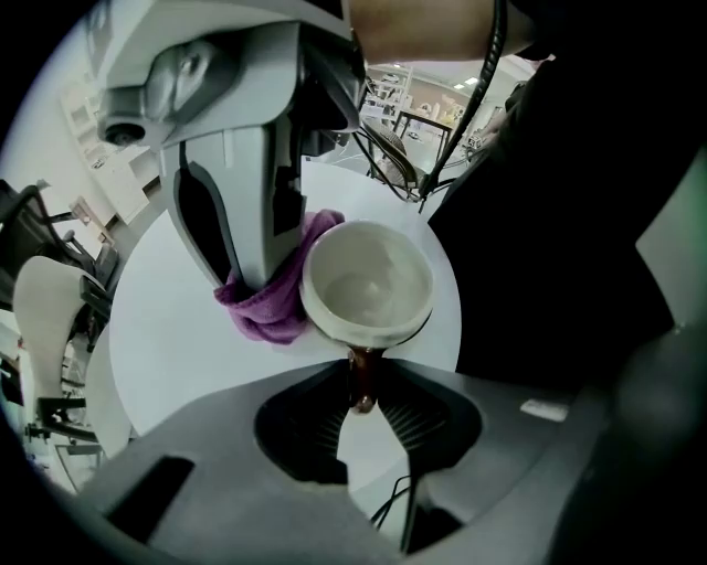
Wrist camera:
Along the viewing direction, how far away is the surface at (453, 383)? The depth is 5cm.
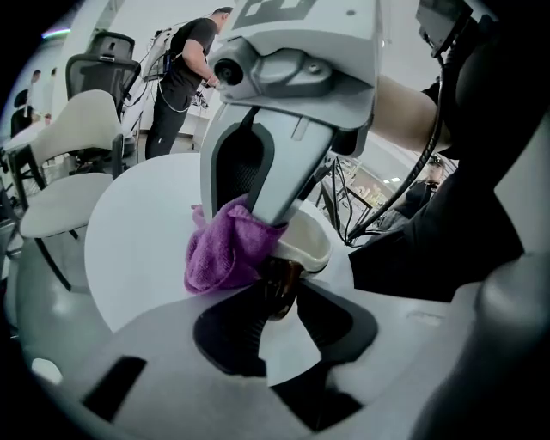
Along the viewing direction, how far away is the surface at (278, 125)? The depth is 8cm.
